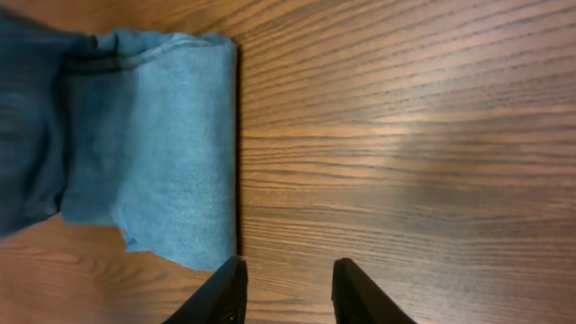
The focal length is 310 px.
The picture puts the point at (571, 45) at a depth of 18 cm.
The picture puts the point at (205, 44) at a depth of 27 cm.
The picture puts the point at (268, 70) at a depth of 27 cm.
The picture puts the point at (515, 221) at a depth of 21 cm.
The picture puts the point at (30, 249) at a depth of 53 cm.
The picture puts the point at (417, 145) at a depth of 23 cm.
